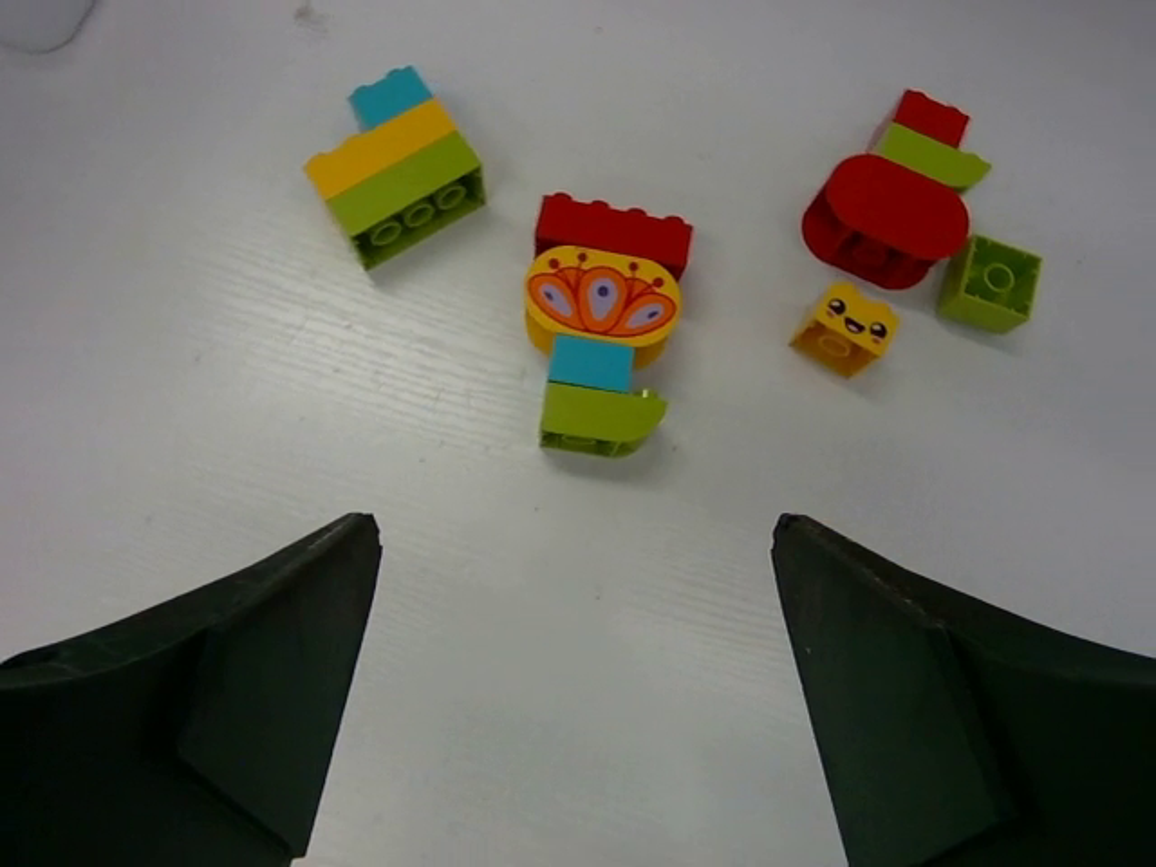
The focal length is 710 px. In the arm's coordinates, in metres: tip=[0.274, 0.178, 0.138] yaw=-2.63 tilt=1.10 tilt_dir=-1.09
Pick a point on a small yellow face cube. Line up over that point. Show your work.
Small yellow face cube: pixel (844, 326)
Where the gripper would land: (559, 567)
Offset right in the image ≈ 0.112 m
Offset up in the image ≈ 0.092 m
Image right, in the arm's axes = (cos(yaw), sin(yaw)) = (cos(-2.63), sin(-2.63)) = (-0.872, -0.490)
Image up, in the arm's axes = (-sin(yaw), cos(yaw)) = (0.490, -0.872)
Move = offset right × image right + offset up × image up = 0.112 × (-0.872, -0.490) + 0.092 × (0.490, -0.872) = (-0.053, -0.135) m
Target = tip + move = (0.274, 0.178) + (-0.053, -0.135) = (0.221, 0.043) m
Distance to move = √((-0.053)² + (-0.135)²) = 0.145 m
Lined up before the move (within 0.02 m)? 0.145 ≥ 0.02, so no
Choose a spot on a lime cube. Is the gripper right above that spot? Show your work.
Lime cube: pixel (992, 282)
Where the gripper would land: (559, 567)
Offset right in the image ≈ 0.190 m
Offset up in the image ≈ 0.120 m
Image right, in the arm's axes = (cos(yaw), sin(yaw)) = (cos(-2.63), sin(-2.63)) = (-0.872, -0.490)
Image up, in the arm's axes = (-sin(yaw), cos(yaw)) = (0.490, -0.872)
Move = offset right × image right + offset up × image up = 0.190 × (-0.872, -0.490) + 0.120 × (0.490, -0.872) = (-0.107, -0.198) m
Target = tip + move = (0.274, 0.178) + (-0.107, -0.198) = (0.167, -0.020) m
Distance to move = √((-0.107)² + (-0.198)²) = 0.225 m
Lined up (within 0.02 m)? 0.225 ≥ 0.02, so no
